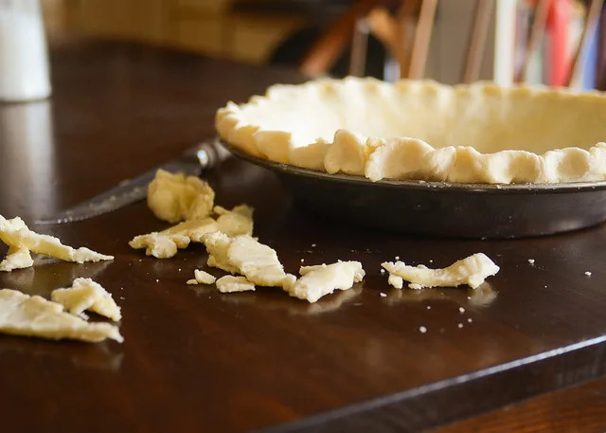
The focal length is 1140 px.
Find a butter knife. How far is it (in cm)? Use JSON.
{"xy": [137, 186], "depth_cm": 57.8}
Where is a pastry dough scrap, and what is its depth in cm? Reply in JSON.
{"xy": [444, 276], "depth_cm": 46.6}
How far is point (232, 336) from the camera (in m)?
0.425
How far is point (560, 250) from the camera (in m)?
0.504
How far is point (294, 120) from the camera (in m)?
0.603
